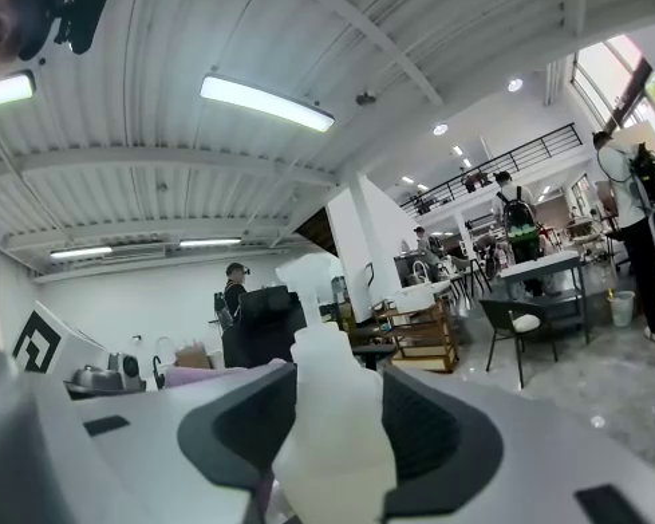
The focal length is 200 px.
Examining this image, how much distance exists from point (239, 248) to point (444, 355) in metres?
4.97

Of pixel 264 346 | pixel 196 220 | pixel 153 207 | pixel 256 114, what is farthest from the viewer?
pixel 196 220

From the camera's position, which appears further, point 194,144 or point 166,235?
point 166,235

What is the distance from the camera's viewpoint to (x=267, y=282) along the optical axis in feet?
17.62

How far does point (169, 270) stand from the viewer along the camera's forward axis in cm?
407.9

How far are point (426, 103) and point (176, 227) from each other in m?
4.26

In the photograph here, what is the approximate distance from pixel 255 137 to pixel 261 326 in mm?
2163

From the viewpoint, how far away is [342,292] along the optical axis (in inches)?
178.75

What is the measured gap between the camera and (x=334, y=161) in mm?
2955

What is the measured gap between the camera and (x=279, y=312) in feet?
3.43

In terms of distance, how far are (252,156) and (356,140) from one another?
142.1 centimetres

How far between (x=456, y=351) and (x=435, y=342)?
0.833 feet

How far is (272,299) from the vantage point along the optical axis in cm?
104.5

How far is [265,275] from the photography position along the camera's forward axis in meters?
5.36

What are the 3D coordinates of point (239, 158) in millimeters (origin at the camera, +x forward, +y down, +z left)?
(2290, -1295, 1111)

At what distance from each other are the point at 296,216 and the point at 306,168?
1.35 metres

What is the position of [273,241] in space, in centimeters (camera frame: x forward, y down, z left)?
(509.3, -51.6, 137.1)

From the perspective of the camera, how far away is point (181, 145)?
180.1 centimetres

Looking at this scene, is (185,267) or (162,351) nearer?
(162,351)

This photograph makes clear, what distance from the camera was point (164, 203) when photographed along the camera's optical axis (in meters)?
2.61

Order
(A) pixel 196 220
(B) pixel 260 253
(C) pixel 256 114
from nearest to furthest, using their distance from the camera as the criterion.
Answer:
(C) pixel 256 114 → (A) pixel 196 220 → (B) pixel 260 253

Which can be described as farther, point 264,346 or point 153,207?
point 153,207

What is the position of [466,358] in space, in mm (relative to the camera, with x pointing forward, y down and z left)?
(1693, 985, -1423)
